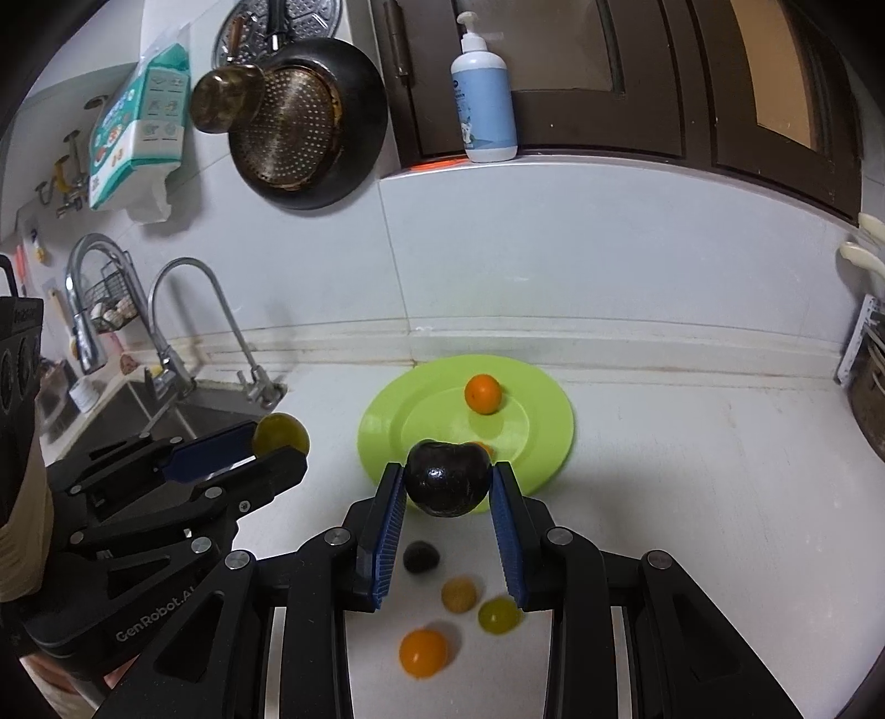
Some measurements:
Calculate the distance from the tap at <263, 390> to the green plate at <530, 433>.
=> Somewhere around 37.7 cm.
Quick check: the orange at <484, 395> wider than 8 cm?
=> no
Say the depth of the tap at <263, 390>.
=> 45.1 cm from the camera.
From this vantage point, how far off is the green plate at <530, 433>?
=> The depth is 32.5 cm.
